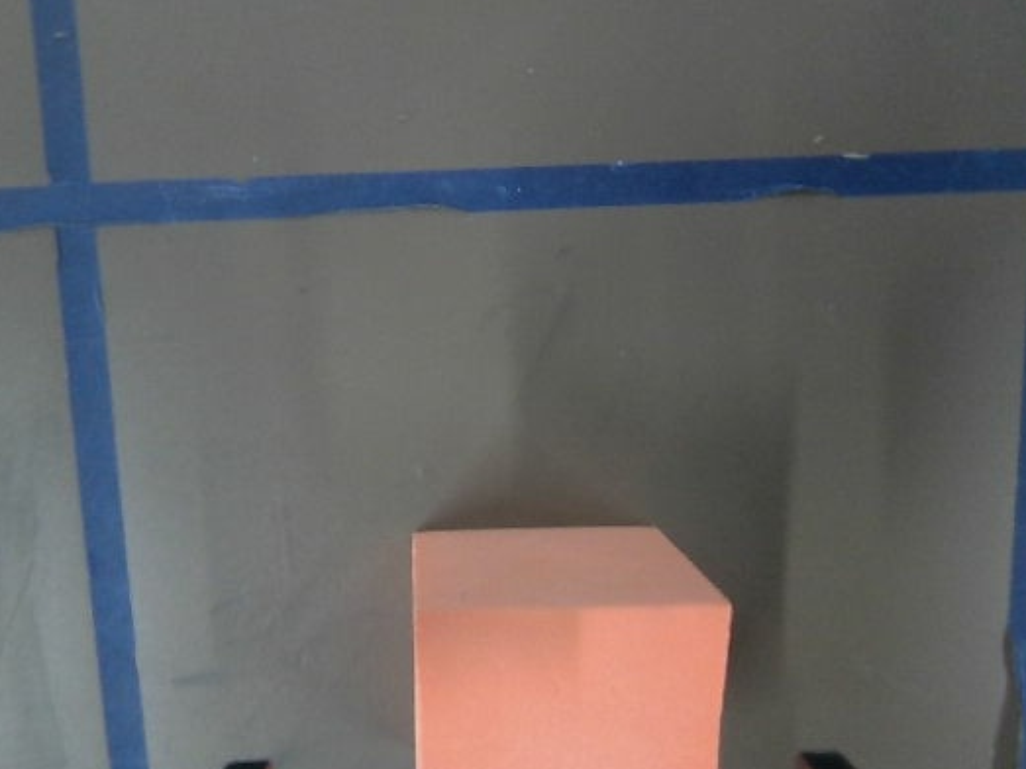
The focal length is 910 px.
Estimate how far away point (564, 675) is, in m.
0.174
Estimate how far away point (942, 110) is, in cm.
21.2
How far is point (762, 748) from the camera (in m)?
0.239
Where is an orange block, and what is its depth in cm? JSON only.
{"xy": [571, 644], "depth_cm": 17.3}
